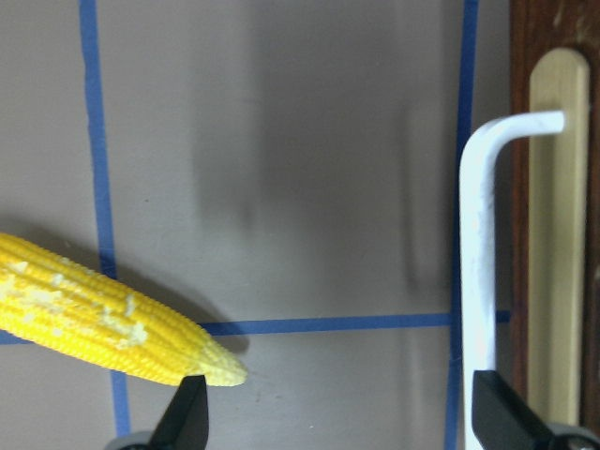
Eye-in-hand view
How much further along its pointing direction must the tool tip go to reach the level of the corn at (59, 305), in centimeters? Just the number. 8.8
